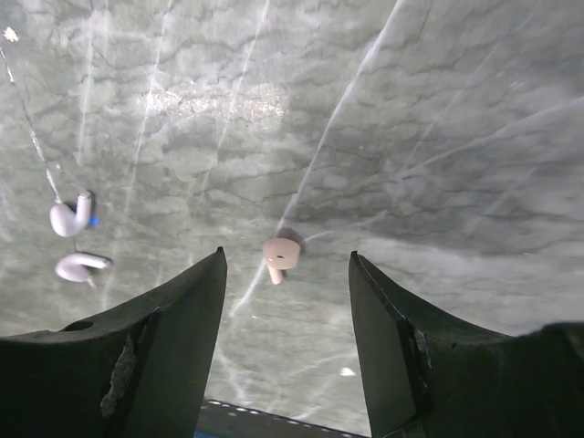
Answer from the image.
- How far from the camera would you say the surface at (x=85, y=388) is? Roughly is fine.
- Its depth is about 6 cm.
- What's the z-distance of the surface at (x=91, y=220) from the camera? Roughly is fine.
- About 20 cm.
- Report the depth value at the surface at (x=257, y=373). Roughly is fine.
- About 25 cm.
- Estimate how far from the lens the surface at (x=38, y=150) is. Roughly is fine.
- About 18 cm from the camera.
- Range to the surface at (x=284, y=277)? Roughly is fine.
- 19 cm or so.
